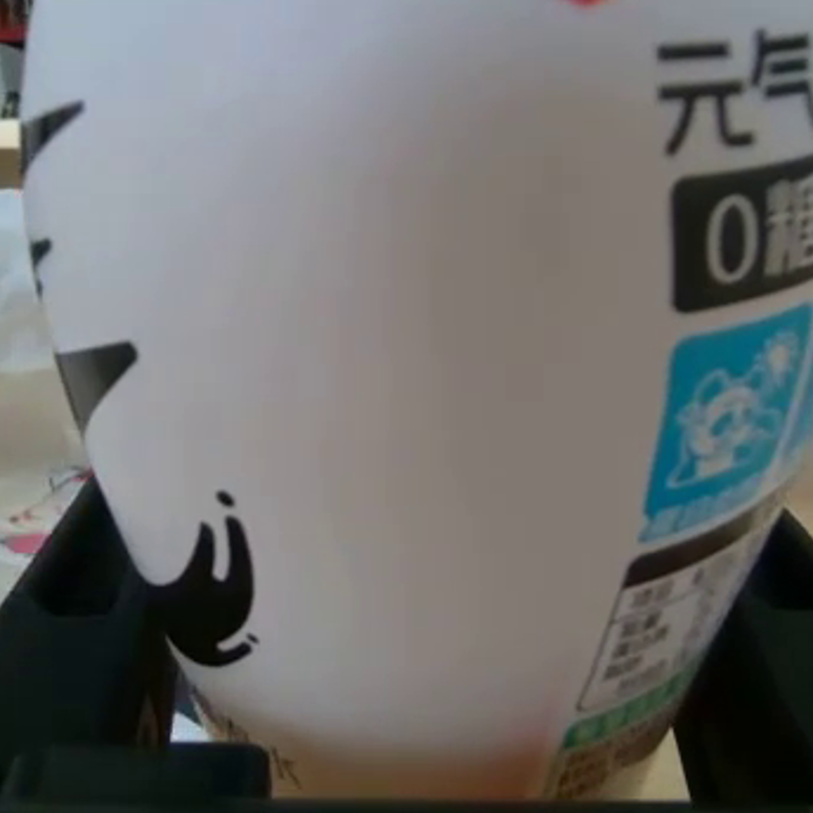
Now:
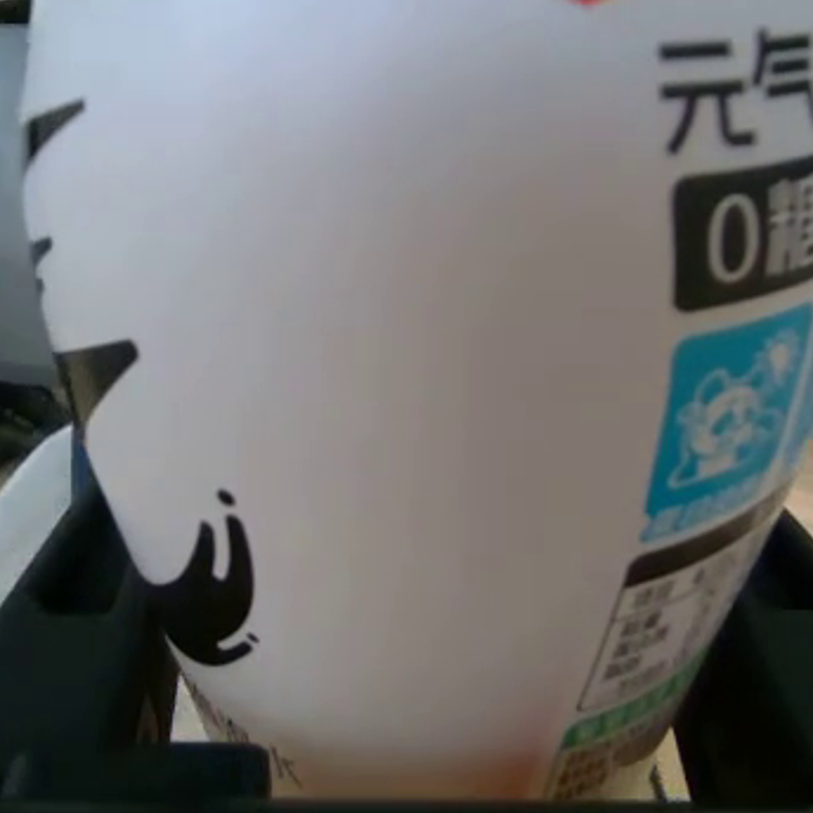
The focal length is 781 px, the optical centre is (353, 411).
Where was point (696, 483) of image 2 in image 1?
on the gripper
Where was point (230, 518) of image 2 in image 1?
on the gripper
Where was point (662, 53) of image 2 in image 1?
moved
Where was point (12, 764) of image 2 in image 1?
on the gripper
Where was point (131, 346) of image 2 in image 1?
on the gripper
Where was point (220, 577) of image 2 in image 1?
on the gripper
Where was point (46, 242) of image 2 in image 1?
on the gripper
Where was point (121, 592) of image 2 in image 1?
on the gripper
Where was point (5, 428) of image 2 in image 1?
out of view
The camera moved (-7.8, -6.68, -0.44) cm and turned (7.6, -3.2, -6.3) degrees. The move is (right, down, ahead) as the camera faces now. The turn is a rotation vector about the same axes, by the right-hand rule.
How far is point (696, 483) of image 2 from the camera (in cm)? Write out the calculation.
Same point in image 1: it moves with the camera, so can't triangulate
Depth: about 6.0 cm
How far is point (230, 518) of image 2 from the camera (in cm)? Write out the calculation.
Same point in image 1: it moves with the camera, so can't triangulate
Depth: about 6.3 cm
